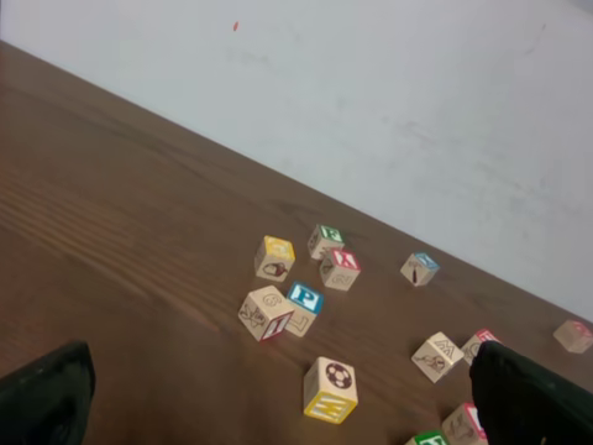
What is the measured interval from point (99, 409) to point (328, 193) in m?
0.466

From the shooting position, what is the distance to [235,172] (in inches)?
22.23

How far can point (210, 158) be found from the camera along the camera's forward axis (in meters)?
0.570

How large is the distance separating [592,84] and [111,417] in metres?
0.633

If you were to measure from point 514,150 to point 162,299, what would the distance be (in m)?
0.507

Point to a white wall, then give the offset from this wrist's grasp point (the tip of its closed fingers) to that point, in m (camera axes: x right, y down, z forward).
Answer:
(376, 111), offset (0.117, -0.190, 0.478)

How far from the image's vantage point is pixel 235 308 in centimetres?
34.9

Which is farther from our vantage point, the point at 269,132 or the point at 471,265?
the point at 471,265

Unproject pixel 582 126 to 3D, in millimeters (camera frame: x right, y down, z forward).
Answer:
(378, -127, 542)

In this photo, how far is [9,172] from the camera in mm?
367

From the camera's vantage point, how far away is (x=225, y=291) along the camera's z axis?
1.185 ft

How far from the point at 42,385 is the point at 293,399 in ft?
0.810

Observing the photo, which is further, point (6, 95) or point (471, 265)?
point (471, 265)

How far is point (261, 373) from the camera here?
0.304 meters

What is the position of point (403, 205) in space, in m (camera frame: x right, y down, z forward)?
(0.164, -0.026, 0.629)

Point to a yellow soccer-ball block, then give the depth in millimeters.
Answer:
(330, 388), 282 millimeters

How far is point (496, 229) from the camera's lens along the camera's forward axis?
622 mm

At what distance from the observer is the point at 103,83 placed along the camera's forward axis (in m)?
0.617
